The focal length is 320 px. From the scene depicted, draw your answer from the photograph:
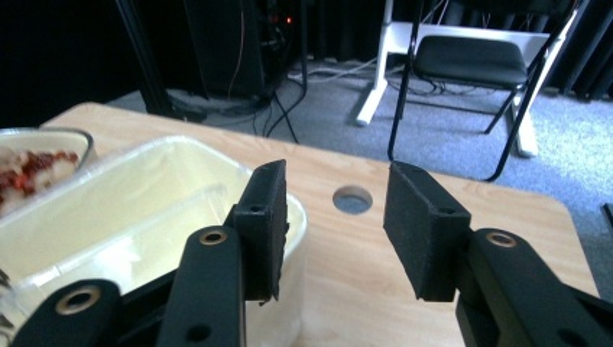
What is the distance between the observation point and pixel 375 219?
373 mm

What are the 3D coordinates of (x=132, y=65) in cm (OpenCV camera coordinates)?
(-75.8, -46.9, 136.3)

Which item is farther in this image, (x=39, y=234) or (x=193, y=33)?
(x=193, y=33)

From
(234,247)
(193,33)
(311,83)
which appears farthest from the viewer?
(311,83)

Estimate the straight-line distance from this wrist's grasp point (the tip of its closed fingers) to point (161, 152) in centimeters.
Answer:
19.1

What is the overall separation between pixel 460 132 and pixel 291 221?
1.546 m

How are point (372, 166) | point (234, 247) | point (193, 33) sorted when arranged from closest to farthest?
point (234, 247)
point (372, 166)
point (193, 33)

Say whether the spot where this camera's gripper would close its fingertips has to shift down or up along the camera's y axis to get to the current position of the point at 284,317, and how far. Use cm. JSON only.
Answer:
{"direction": "down", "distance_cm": 9.4}

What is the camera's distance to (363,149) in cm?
145.5

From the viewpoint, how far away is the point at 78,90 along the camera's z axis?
137.7 centimetres

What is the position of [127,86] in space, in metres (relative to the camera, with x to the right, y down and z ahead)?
(-0.918, -0.450, 1.611)

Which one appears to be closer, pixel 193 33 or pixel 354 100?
pixel 193 33

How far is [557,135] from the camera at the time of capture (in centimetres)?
149.6

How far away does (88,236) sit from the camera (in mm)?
235

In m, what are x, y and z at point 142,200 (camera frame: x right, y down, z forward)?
(-0.135, 0.022, 0.257)

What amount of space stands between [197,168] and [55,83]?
143.3 cm

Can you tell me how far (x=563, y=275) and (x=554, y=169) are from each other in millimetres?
1278

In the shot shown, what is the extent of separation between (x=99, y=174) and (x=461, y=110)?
1600 millimetres

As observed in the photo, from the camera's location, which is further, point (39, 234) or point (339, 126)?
point (339, 126)

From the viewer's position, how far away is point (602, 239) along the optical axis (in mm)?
1055

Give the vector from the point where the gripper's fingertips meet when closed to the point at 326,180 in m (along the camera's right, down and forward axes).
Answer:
(0.018, 0.003, 0.313)

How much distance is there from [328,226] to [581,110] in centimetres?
197.2

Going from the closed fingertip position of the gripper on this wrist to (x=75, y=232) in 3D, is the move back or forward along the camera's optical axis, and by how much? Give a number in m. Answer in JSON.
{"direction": "forward", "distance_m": 0.114}

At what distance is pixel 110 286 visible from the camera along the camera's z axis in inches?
2.21

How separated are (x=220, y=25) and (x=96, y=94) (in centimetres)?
67.0

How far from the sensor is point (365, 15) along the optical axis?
1.921m

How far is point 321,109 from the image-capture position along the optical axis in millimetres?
1744
